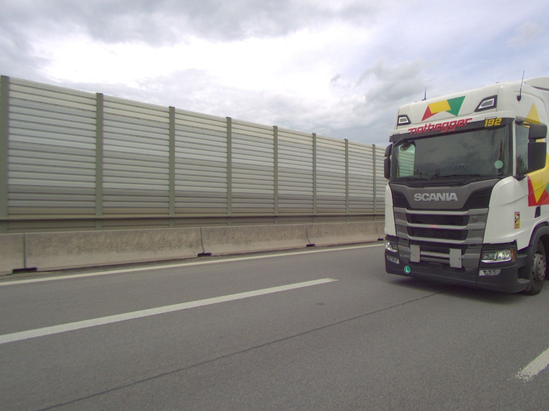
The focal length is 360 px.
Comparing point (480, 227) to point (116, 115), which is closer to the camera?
point (480, 227)

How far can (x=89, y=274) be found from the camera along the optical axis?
793cm

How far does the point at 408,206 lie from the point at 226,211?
6927 millimetres

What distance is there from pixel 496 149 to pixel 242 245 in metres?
7.08

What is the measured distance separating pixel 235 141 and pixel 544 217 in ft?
30.4

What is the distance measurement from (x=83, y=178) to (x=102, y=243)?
212cm

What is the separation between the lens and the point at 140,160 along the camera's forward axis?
10.8m

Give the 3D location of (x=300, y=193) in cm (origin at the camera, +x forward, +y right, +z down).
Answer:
(1442, 106, -47)

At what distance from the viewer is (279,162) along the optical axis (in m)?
13.9

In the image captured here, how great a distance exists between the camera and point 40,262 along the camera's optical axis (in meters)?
7.99

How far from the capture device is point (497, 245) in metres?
5.56

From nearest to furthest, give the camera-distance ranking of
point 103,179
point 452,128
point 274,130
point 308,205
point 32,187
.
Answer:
point 452,128 → point 32,187 → point 103,179 → point 274,130 → point 308,205

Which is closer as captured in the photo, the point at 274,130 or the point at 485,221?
the point at 485,221

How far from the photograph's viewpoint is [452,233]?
6275 mm

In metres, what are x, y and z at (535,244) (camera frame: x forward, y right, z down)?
(5.79, 4.32, 0.62)

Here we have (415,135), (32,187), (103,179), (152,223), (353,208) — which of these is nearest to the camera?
(415,135)

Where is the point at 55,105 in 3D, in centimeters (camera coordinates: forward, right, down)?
(956, -555, -244)

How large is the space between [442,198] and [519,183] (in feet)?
3.92

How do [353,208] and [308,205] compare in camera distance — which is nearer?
[308,205]

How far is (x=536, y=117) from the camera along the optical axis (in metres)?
5.98

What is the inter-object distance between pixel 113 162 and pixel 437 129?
8.36 m

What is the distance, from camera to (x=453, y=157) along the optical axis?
27.1 ft

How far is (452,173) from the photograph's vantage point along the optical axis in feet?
20.3
